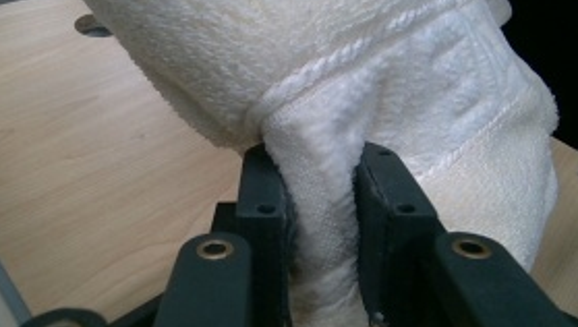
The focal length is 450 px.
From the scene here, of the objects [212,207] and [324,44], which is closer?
[324,44]

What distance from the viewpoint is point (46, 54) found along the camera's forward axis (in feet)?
1.325

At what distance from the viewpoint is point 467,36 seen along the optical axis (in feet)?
0.411

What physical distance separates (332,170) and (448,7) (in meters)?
0.061

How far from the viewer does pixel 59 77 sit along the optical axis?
1.260 feet

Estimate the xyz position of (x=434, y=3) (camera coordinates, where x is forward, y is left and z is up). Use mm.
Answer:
(114, -37, 41)

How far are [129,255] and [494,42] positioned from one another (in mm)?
233

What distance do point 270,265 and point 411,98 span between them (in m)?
0.057

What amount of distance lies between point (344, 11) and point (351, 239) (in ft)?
0.156

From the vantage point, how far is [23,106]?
13.83 inches

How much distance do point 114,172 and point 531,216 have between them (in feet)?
0.904

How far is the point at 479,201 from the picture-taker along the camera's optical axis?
0.115 meters

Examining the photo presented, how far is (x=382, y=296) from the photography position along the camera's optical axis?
0.081 m

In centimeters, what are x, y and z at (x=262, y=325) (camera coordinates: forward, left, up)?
(8.1, 0.5, -2.9)

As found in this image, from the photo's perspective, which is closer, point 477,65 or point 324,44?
point 324,44

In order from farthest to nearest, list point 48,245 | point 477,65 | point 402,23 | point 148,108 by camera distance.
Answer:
point 148,108, point 48,245, point 477,65, point 402,23

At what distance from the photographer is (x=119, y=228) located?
0.290 metres

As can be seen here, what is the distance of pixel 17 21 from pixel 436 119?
18.09 inches

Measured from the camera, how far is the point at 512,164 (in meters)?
0.127

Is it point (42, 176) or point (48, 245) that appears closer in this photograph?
point (48, 245)

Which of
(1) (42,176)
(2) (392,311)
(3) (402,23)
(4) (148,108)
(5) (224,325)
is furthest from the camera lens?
(4) (148,108)

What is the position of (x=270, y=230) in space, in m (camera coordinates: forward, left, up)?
(0.076, 0.003, -0.011)

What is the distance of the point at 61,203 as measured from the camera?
295 mm
